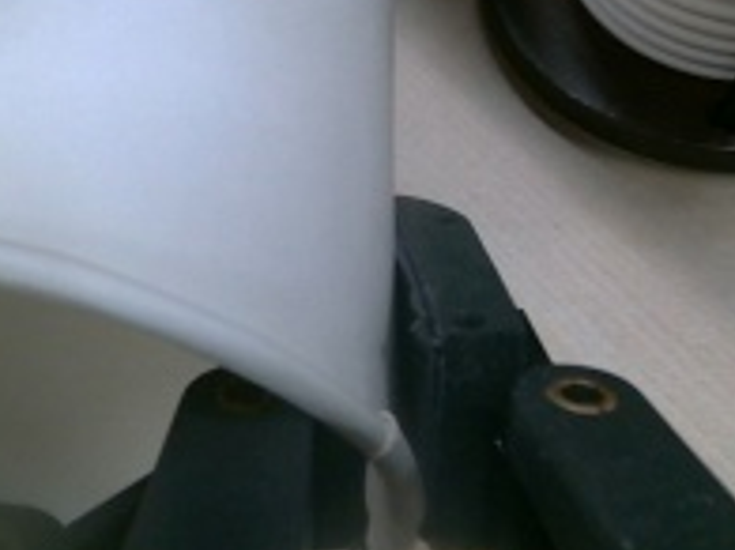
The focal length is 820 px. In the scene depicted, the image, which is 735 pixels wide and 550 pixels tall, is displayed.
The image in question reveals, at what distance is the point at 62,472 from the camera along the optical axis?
0.419ft

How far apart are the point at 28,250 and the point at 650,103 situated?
0.469 feet

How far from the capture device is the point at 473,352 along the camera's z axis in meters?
0.078

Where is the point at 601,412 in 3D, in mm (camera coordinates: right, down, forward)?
(19, 11, 71)

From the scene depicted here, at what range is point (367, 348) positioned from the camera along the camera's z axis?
0.079 m

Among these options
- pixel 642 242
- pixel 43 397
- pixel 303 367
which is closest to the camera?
pixel 303 367

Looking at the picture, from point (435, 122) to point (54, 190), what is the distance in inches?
5.30

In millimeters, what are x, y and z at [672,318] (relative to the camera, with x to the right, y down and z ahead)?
(61, 8, 170)

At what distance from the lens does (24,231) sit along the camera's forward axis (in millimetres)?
60

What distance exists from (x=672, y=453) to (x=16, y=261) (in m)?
0.051

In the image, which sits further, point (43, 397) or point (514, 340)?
point (43, 397)

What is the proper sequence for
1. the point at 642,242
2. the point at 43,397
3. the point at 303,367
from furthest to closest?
1. the point at 642,242
2. the point at 43,397
3. the point at 303,367

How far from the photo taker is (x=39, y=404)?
0.127m

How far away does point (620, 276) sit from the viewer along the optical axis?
17.4cm

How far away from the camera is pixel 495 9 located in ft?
0.607

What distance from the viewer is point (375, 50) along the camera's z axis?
0.106 metres

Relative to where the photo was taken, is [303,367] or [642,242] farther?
[642,242]

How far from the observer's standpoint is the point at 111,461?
131 mm

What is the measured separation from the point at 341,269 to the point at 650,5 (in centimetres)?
11.0

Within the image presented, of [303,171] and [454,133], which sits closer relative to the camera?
[303,171]

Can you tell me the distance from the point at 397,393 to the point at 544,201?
10.5 cm

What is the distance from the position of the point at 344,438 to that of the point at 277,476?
13 millimetres

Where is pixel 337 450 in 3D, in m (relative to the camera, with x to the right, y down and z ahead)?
(-0.003, 0.016, 0.076)
